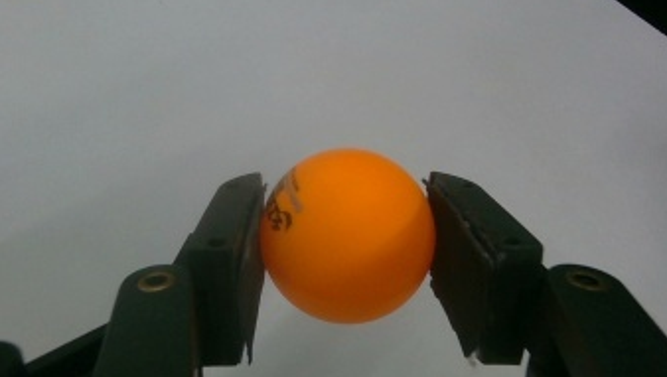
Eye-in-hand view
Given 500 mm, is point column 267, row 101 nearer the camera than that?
yes

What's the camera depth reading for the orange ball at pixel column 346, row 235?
approx. 72 mm

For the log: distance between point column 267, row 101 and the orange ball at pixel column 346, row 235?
approx. 182 mm

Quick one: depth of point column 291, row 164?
approx. 224 mm

